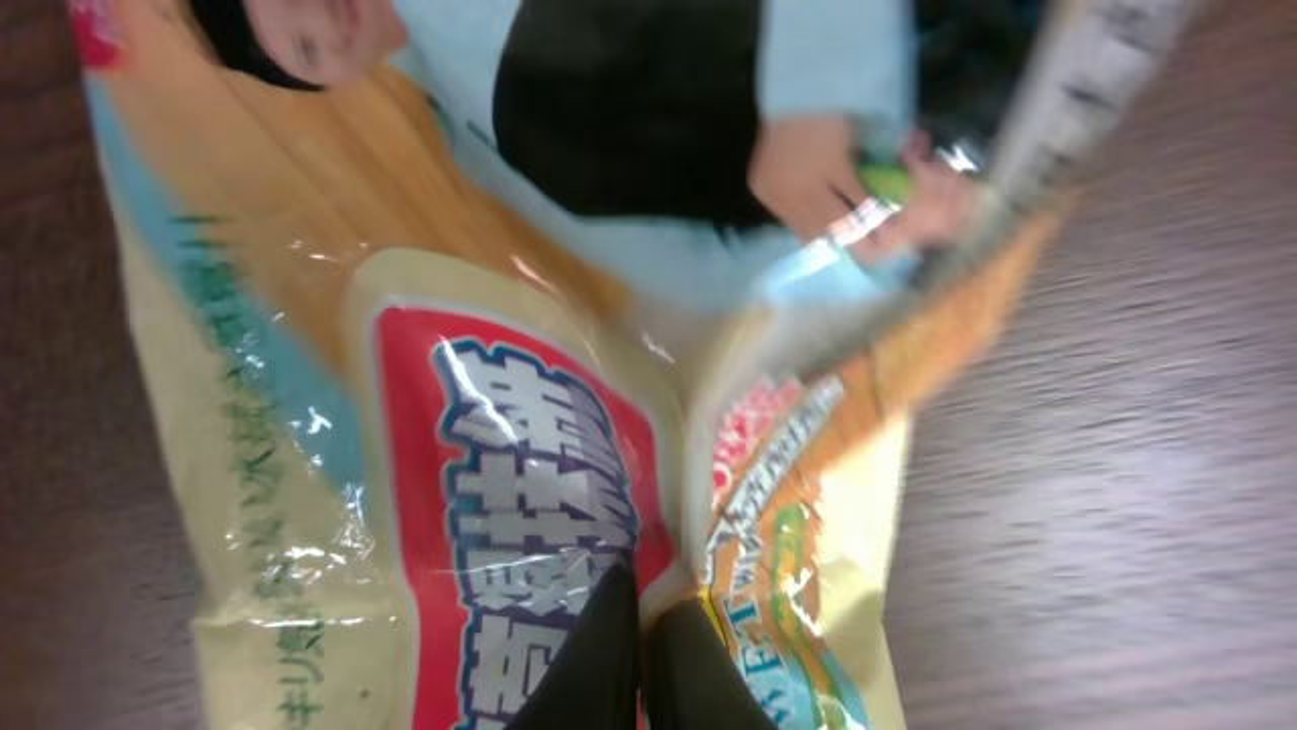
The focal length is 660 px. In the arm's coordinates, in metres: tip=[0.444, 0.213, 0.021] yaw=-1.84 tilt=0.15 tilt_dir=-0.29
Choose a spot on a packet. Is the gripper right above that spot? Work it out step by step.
Packet: at (533, 412)
Spot straight below the gripper: (642, 532)
Offset right in the picture ≈ -0.018 m
Offset up in the picture ≈ 0.021 m
Picture right, in the arm's axes = (cos(yaw), sin(yaw)) = (cos(-1.84), sin(-1.84)) = (-0.266, -0.964)
Picture up, in the arm's axes = (-sin(yaw), cos(yaw)) = (0.964, -0.266)
Move = offset right · picture right + offset up · picture up = -0.018 · (-0.266, -0.964) + 0.021 · (0.964, -0.266) = (0.025, 0.012) m
Goal = tip + move = (0.444, 0.213) + (0.025, 0.012) = (0.469, 0.225) m
Distance to move = √(0.025² + 0.012²) = 0.028 m
Lined up (within 0.02 m)? 0.028 ≥ 0.02, so no
